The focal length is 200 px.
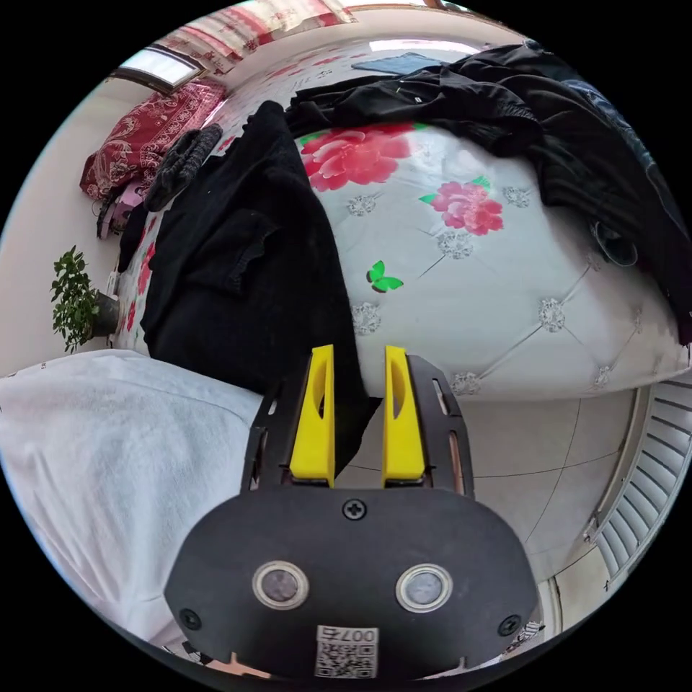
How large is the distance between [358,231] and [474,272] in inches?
5.99

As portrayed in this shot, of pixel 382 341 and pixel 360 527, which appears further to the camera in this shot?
pixel 382 341

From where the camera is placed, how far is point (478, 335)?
19.0 centimetres

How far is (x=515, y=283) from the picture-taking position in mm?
172

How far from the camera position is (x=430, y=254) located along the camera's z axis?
20.5 centimetres

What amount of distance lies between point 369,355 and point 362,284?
83 mm

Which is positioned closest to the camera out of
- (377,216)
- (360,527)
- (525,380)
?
(360,527)

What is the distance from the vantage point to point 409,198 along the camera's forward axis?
0.214 m

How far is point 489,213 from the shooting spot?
0.179m

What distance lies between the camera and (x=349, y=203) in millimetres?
243

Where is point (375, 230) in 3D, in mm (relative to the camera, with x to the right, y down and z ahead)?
(37, -156, 229)

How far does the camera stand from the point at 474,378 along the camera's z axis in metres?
0.200

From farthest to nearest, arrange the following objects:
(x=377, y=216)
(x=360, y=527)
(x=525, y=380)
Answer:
(x=377, y=216) → (x=525, y=380) → (x=360, y=527)

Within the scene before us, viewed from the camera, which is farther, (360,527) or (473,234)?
(473,234)

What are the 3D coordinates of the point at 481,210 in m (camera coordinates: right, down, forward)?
(0.169, -0.178, 0.183)

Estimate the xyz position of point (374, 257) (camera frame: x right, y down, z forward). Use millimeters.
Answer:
(33, -115, 227)

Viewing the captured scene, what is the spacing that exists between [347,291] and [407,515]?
0.227 metres

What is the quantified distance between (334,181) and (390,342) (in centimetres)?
26.8

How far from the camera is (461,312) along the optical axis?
0.638 ft

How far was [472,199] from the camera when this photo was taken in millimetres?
186

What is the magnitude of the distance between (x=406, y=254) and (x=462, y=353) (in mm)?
129

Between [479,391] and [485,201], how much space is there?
0.242m

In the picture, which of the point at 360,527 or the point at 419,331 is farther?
the point at 419,331
